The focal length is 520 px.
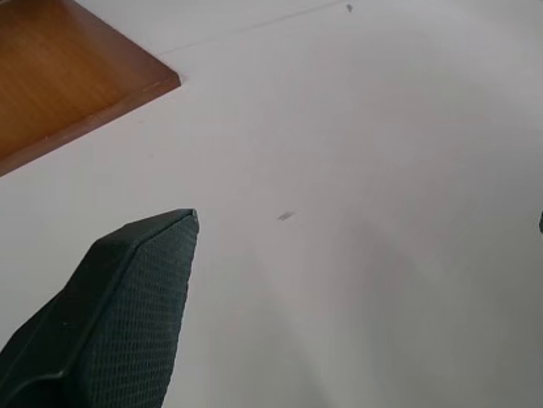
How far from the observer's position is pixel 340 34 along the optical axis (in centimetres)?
32.8

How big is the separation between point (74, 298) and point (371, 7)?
1.081 feet

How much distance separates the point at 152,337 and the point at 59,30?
0.34 m

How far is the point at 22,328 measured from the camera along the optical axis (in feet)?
0.23

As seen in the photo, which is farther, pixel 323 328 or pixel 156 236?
pixel 323 328

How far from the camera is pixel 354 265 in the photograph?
7.90 inches

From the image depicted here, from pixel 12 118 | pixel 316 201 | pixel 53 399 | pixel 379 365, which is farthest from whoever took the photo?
pixel 12 118

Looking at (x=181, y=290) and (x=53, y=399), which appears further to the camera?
(x=181, y=290)

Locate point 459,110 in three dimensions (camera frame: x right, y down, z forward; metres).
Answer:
(0.098, -0.048, 0.259)

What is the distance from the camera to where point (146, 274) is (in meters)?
0.08

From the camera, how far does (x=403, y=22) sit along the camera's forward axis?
329mm

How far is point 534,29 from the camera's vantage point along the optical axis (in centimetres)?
30.7

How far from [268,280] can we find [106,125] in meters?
0.15

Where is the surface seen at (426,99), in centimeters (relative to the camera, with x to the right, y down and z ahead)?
(8.3, -5.6, 26.9)

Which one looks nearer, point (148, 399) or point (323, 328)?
point (148, 399)

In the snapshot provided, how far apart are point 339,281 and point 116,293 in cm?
13.6

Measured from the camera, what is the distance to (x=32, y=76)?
326 mm

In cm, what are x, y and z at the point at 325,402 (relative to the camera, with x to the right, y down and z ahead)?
(1.8, 6.3, 16.6)

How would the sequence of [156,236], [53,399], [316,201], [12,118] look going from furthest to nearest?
[12,118] > [316,201] > [156,236] > [53,399]

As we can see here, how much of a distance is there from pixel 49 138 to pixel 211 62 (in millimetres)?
104

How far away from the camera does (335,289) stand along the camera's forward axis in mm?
194

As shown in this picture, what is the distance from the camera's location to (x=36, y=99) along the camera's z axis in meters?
0.31

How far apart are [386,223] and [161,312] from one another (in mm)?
145
